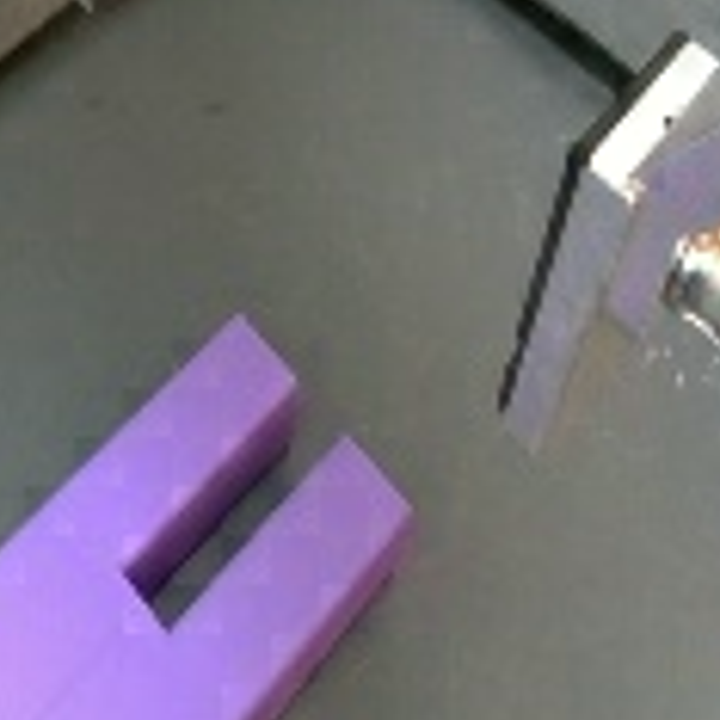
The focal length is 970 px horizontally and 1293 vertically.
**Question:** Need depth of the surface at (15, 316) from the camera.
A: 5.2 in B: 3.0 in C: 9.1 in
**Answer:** C

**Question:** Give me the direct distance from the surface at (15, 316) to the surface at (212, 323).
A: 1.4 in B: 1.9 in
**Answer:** B

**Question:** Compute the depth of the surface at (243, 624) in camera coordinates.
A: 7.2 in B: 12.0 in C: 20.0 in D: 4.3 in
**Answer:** A

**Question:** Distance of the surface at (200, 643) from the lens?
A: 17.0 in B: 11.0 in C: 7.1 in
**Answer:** C

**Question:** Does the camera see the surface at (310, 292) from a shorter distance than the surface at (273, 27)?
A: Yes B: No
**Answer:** A

